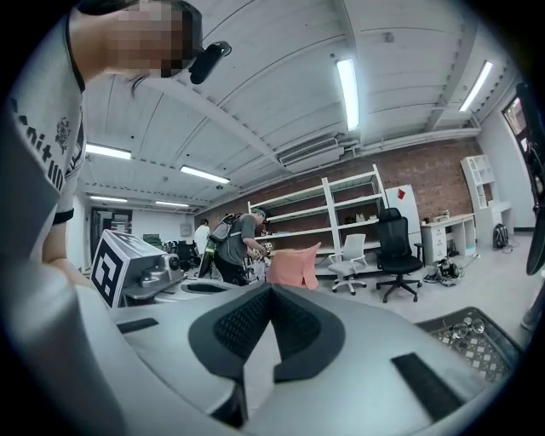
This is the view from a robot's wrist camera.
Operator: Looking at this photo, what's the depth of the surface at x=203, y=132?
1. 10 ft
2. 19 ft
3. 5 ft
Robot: 3
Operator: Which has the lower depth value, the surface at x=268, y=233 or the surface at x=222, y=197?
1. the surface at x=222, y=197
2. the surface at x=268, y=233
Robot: 2
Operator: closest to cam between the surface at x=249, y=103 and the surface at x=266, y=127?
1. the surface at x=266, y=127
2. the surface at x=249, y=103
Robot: 2
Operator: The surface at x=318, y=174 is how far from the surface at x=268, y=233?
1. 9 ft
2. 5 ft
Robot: 2
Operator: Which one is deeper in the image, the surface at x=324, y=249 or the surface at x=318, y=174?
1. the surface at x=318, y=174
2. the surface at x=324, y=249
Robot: 1
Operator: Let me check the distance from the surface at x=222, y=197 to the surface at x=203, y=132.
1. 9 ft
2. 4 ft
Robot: 1
